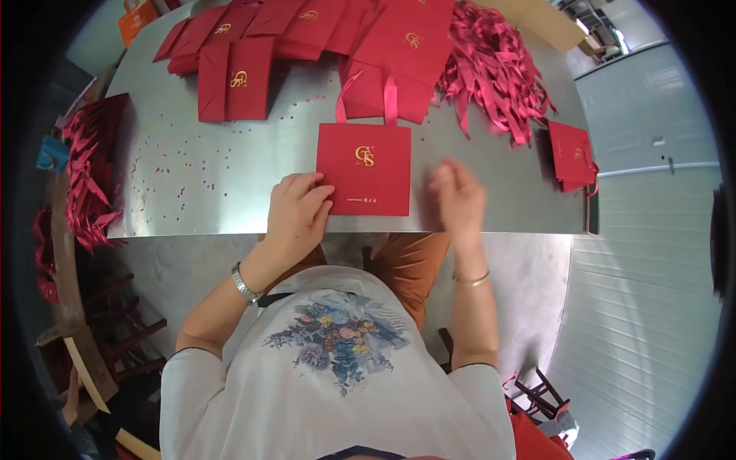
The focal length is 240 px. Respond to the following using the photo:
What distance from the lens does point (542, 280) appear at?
1.426 meters

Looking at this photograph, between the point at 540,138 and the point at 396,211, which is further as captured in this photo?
the point at 540,138

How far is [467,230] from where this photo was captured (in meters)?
0.288

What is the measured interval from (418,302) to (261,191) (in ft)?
1.352

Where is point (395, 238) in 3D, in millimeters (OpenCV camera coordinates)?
(56, -9, 547)

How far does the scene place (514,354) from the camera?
141.1 cm

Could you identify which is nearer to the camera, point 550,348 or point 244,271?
point 244,271

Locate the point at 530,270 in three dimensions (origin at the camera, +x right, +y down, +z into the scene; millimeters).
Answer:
(1117, 199, 1375)

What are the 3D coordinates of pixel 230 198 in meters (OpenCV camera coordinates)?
(-0.220, -0.068, 0.315)

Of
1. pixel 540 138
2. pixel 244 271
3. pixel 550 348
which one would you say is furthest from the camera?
pixel 550 348

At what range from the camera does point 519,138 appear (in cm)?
37.1

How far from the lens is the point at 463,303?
1.062 feet

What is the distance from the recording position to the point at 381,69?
290 millimetres

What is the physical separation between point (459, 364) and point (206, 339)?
38.4 cm

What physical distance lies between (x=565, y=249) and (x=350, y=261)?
1.801 meters

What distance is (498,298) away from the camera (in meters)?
1.348

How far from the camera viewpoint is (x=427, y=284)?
540 millimetres

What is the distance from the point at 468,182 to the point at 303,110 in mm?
276

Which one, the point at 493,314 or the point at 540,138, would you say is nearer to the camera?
the point at 493,314

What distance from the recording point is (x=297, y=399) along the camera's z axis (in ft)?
0.569

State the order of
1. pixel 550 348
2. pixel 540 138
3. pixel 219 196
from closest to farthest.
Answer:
pixel 219 196, pixel 540 138, pixel 550 348

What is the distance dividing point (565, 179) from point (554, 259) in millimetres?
1525

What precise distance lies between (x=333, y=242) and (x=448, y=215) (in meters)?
0.878
